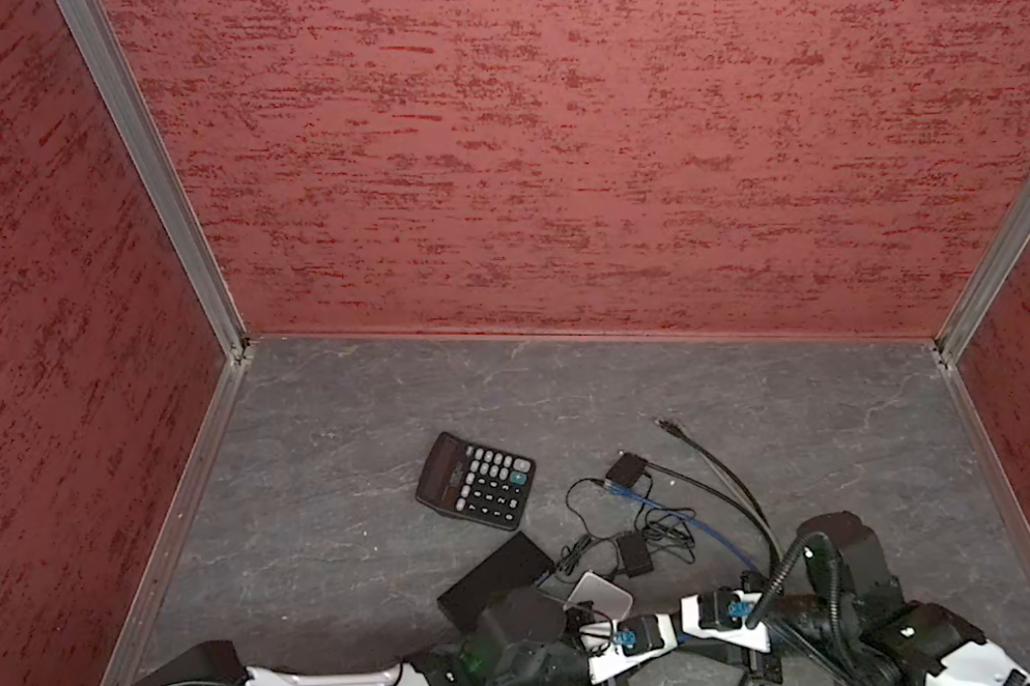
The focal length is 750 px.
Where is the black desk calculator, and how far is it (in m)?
(462, 479), 1.036 m
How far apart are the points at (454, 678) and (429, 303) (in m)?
0.704
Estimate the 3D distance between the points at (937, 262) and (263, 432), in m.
1.057
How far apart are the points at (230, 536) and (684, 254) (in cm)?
76.2
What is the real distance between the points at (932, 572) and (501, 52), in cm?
85.5
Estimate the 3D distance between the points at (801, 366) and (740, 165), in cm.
36.0
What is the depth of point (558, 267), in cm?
115.7
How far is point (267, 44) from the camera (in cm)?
90.0
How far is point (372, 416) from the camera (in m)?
1.134
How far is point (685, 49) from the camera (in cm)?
90.0
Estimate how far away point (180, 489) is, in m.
1.104
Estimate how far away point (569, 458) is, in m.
1.092
